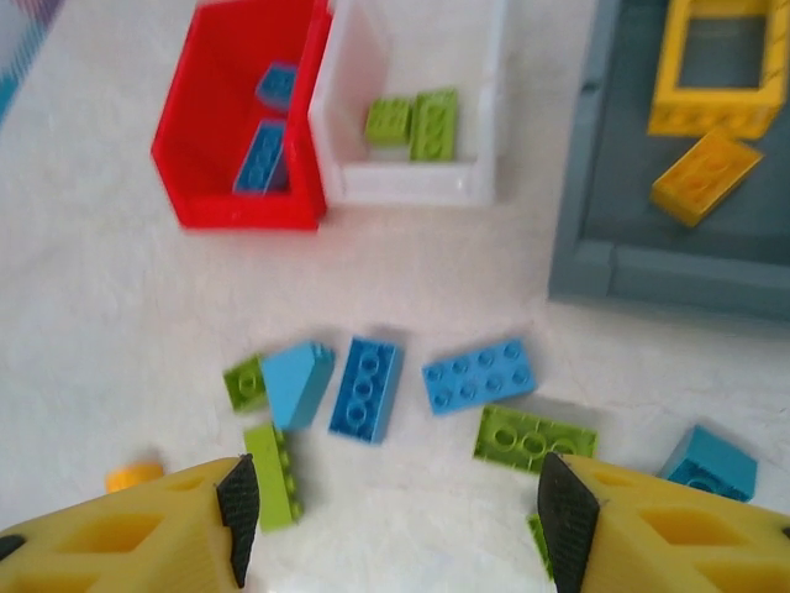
Input: How broad is the blue slope at (294,382)? Tell me briefly.
Output: To grasp the blue slope at (294,382), the gripper must open about 1.7 inches.
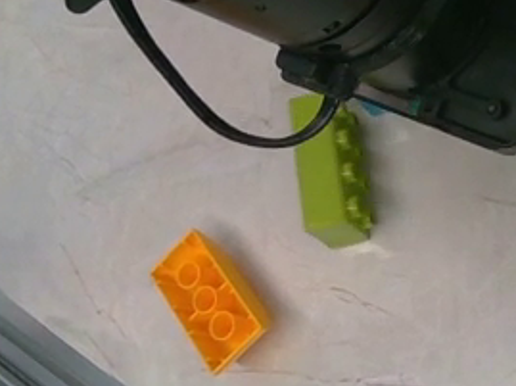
Input: How broad is the orange lego at (206,298)? Tell me briefly.
Output: To grasp the orange lego at (206,298), the gripper must open about 1.4 inches.
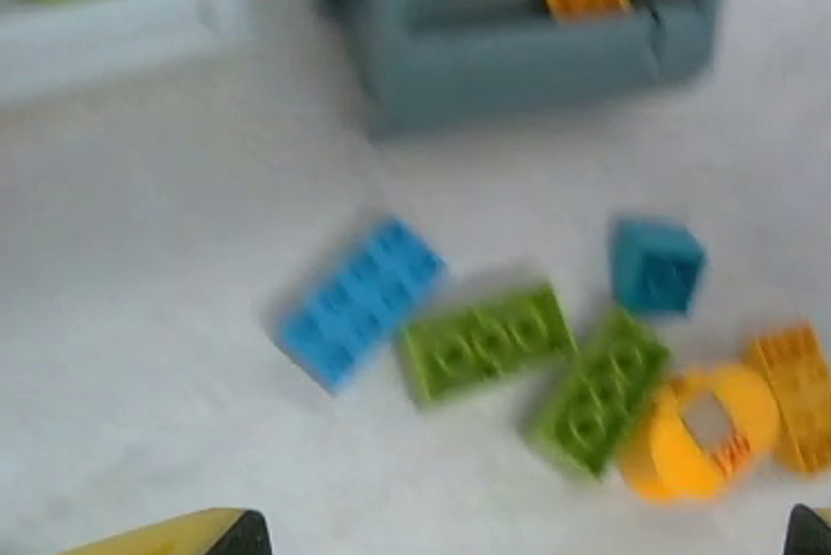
Input: How broad is the teal cube at (659,264)? Tell me briefly.
Output: To grasp the teal cube at (659,264), the gripper must open about 1.6 inches.
